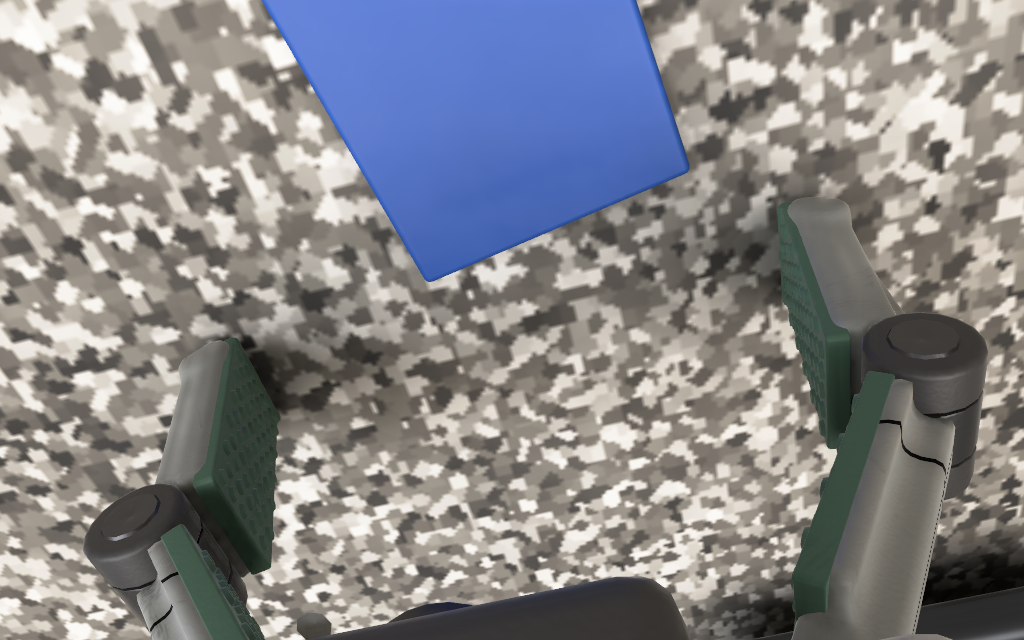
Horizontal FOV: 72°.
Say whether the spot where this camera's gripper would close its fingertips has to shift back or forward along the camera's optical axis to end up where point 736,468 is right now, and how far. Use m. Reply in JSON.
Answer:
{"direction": "forward", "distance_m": 0.031}

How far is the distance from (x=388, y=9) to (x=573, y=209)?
51 mm

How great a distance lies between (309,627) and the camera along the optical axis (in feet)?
0.152

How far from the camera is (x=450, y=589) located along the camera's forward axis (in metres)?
0.209

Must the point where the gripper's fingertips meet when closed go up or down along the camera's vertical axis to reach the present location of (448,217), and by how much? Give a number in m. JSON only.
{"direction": "up", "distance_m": 0.022}

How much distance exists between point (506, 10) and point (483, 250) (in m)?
0.047

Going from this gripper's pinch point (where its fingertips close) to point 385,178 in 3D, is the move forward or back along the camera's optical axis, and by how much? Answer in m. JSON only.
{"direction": "back", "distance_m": 0.018}

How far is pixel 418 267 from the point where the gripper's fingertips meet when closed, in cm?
2.4

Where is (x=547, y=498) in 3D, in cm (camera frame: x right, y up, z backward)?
(1.0, -4.8, -19.1)

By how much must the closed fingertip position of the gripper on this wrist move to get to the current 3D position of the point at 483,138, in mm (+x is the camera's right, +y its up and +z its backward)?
(-6, 36, 21)

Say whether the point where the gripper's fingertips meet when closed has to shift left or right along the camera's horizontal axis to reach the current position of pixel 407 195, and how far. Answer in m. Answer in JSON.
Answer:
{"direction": "left", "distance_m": 0.021}

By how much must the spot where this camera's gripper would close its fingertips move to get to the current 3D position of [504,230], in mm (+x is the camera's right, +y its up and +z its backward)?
(-2, 20, 11)

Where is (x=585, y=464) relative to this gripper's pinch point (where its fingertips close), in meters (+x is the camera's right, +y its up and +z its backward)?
(0.019, -0.037, -0.027)

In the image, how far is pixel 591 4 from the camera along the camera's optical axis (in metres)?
0.125

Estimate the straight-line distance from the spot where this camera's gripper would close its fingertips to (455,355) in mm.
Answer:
17

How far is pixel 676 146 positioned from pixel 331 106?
67 millimetres

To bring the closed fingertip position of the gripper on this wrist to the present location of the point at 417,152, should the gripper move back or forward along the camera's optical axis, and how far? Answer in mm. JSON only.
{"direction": "back", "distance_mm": 21}

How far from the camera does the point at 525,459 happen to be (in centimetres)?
18.4

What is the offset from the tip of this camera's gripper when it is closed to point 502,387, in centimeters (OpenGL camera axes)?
(-0.2, -1.5, -1.3)

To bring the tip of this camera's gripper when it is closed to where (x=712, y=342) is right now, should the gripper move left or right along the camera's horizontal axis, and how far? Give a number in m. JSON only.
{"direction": "right", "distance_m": 0.047}
